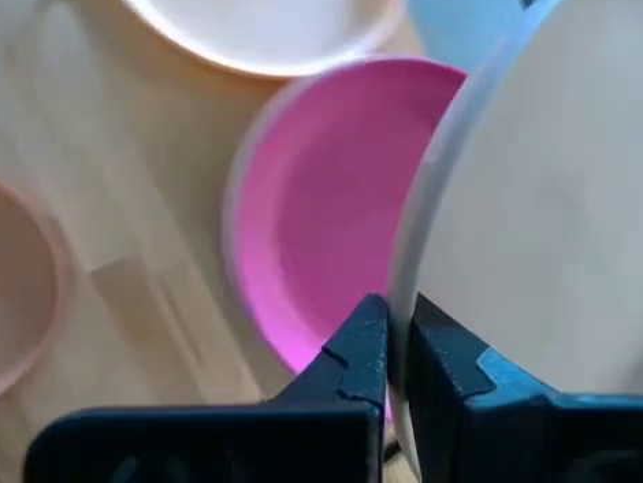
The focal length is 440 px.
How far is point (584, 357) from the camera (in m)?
0.16
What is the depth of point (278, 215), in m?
0.24
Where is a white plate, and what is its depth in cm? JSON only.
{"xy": [281, 33], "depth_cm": 27.0}
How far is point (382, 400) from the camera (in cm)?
6.0
